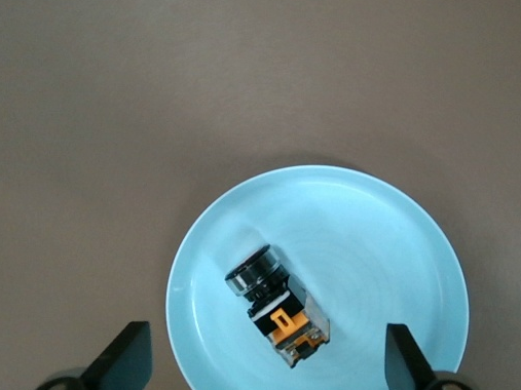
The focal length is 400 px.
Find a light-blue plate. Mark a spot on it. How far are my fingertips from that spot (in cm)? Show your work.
Where the fingertips would meet: at (268, 344), depth ≈ 16.4 cm
Light-blue plate: at (375, 261), depth ≈ 25.3 cm
Ahead = object depth − fingertip depth = 25.3 − 16.4 = 8.9 cm
Right of the fingertips ≈ 6.3 cm
Down from the fingertips ≈ -2.0 cm
Straight-line distance = √(ahead² + right² + down²) = √(8.9² + 6.3² + (-2.0)²) = 11.1 cm
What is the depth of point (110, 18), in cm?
25.6
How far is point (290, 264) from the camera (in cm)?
25.9
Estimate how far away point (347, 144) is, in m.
0.253
